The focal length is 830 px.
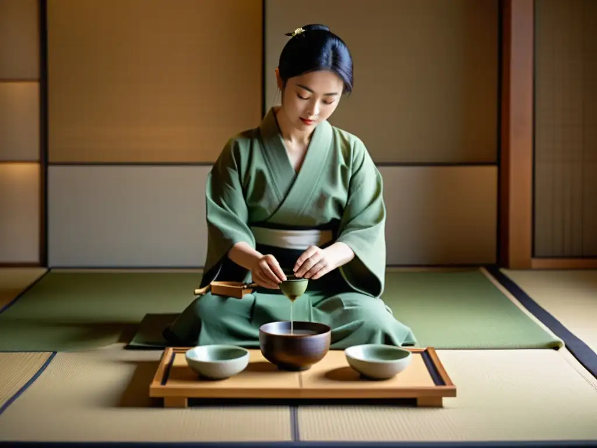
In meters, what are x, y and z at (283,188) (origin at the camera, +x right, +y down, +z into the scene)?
(-0.06, -0.14, 3.20)

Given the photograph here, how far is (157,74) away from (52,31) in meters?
0.68

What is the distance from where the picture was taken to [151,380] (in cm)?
277

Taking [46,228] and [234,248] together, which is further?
[46,228]

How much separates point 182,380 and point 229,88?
2915 mm

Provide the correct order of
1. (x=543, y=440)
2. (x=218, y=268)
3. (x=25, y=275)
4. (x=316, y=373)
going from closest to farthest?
(x=543, y=440) < (x=316, y=373) < (x=218, y=268) < (x=25, y=275)

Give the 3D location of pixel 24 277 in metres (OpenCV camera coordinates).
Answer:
(-1.59, 0.31, 4.82)

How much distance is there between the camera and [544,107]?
5.05 m

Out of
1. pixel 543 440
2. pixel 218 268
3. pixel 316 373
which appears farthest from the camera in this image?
pixel 218 268

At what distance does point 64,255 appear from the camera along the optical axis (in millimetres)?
5195

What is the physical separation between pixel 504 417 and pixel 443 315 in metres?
1.45

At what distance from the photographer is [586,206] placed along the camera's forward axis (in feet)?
16.8

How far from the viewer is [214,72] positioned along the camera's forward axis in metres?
5.11

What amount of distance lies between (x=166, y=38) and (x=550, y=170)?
2.48m

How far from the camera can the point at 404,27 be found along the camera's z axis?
5.07 m

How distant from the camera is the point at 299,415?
7.81 ft

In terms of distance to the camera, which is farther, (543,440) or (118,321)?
(118,321)

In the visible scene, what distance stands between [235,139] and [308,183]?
350 millimetres

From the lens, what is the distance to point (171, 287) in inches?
180

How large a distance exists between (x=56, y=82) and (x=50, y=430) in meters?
3.28

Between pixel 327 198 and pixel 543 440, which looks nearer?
pixel 543 440

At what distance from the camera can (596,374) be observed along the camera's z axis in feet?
9.37

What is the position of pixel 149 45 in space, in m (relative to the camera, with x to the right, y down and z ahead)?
(-0.91, -1.09, 5.07)
